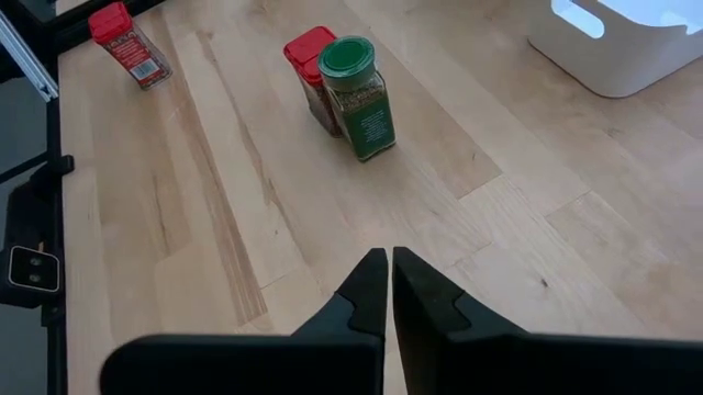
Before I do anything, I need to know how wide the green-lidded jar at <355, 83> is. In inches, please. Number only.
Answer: 1.8
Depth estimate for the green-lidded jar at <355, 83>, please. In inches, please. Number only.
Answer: 10.4
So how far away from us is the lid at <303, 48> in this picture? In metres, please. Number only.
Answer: 0.321
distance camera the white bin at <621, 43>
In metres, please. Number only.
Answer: 0.275
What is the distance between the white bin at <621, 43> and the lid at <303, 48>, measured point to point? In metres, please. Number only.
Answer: 0.259
